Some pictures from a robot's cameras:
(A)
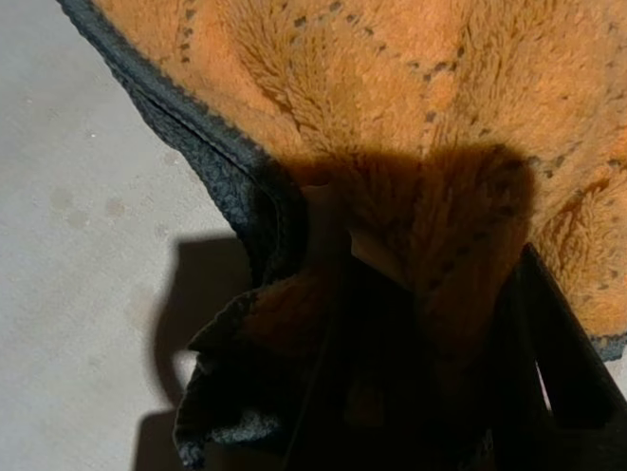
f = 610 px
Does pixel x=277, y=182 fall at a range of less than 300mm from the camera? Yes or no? yes
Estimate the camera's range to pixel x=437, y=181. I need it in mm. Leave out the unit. 103
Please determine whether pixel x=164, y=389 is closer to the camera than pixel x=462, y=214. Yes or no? no
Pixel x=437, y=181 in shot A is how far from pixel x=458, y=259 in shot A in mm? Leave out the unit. 14
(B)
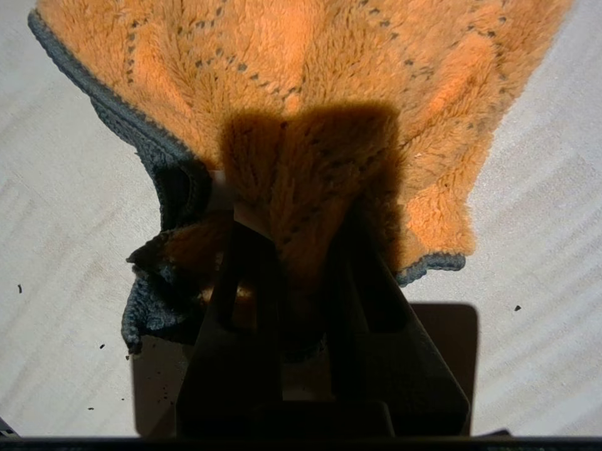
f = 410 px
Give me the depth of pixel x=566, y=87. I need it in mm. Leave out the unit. 123
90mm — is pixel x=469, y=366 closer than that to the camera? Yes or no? no
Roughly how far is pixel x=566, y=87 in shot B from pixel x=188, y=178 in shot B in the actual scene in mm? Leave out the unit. 113
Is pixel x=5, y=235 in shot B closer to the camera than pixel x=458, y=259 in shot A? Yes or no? no
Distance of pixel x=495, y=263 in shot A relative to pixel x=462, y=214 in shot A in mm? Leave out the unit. 10
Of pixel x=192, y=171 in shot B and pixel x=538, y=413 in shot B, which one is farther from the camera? pixel x=538, y=413 in shot B
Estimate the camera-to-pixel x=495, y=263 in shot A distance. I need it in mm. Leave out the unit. 97
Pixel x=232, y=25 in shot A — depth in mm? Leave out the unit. 118
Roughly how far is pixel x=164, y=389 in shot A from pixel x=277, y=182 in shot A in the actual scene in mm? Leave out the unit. 55
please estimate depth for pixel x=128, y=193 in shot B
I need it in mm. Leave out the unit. 128
